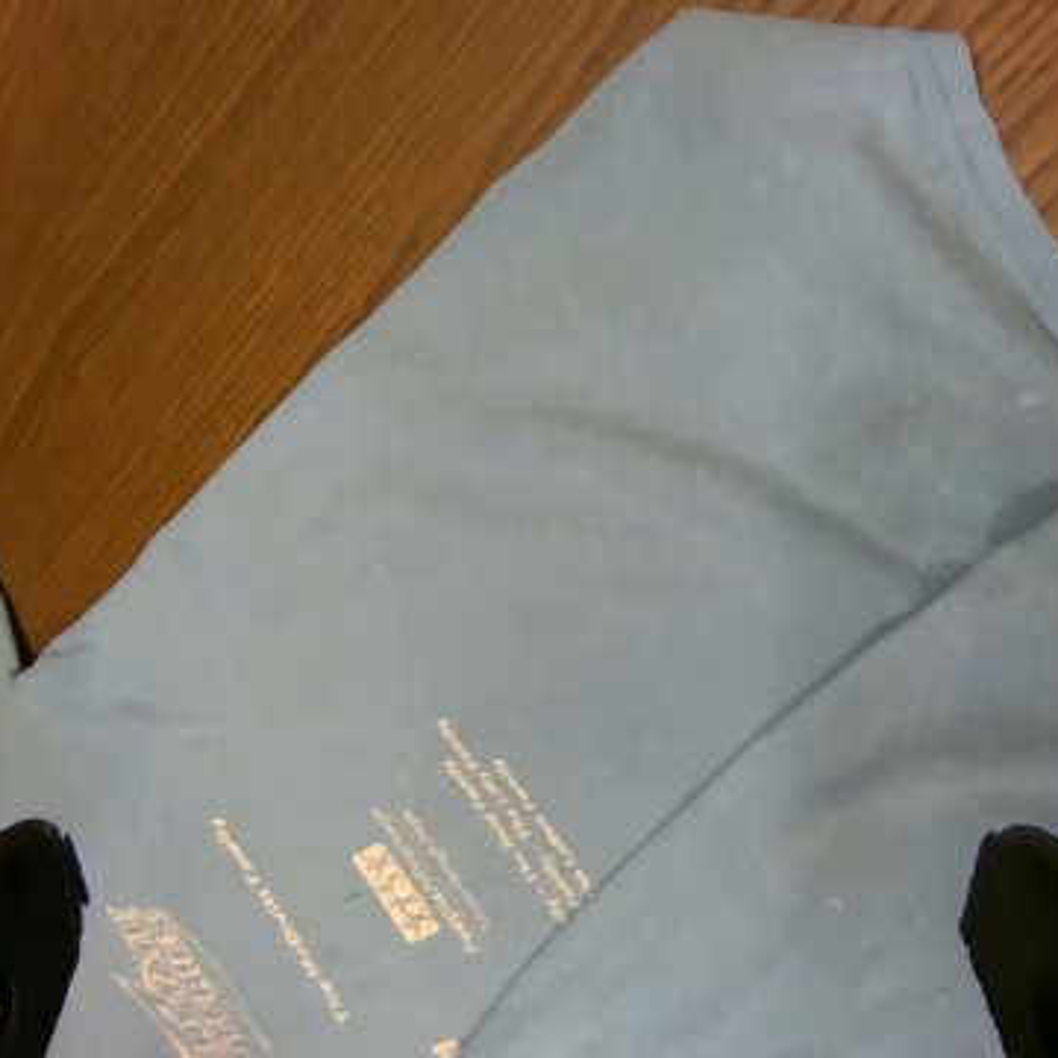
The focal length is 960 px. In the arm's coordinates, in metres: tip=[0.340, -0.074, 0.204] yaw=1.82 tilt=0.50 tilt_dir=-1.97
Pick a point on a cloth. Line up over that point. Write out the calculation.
Cloth: pixel (730, 571)
Going straight down, the gripper lands at: (805, 555)
Error right in the image ≈ -0.023 m
Error up in the image ≈ -0.006 m
Image right, in the arm's axes = (cos(yaw), sin(yaw)) = (cos(1.82), sin(1.82)) = (-0.247, 0.969)
Image up, in the arm's axes = (-sin(yaw), cos(yaw)) = (-0.969, -0.247)
Move = error right · image right + error up · image up = -0.023 · (-0.247, 0.969) + (-0.006) · (-0.969, -0.247) = (0.011, -0.021) m
Target = tip + move = (0.340, -0.074) + (0.011, -0.021) = (0.351, -0.095) m
Length of the move = √(0.011² + (-0.021)²) = 0.024 m
Lined up before moving (within 0.02 m)? 0.024 ≥ 0.02, so no
